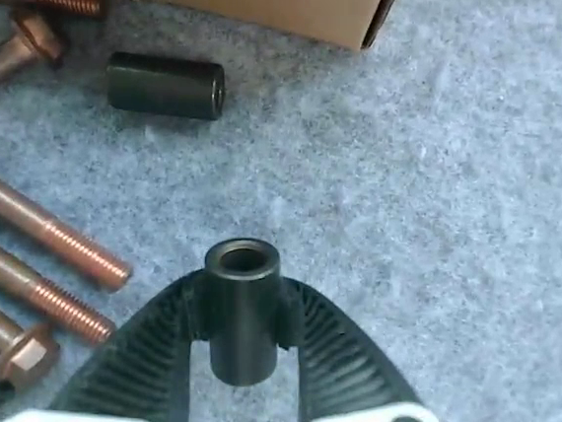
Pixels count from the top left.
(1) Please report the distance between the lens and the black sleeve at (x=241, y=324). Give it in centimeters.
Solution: 10.8
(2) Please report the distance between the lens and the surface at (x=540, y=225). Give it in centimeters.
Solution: 14.6
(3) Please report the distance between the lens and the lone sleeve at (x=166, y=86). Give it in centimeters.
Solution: 13.9
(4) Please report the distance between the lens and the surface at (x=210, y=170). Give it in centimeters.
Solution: 14.8
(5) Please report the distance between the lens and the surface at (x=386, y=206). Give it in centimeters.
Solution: 14.7
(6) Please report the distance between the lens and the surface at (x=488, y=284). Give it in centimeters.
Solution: 14.5
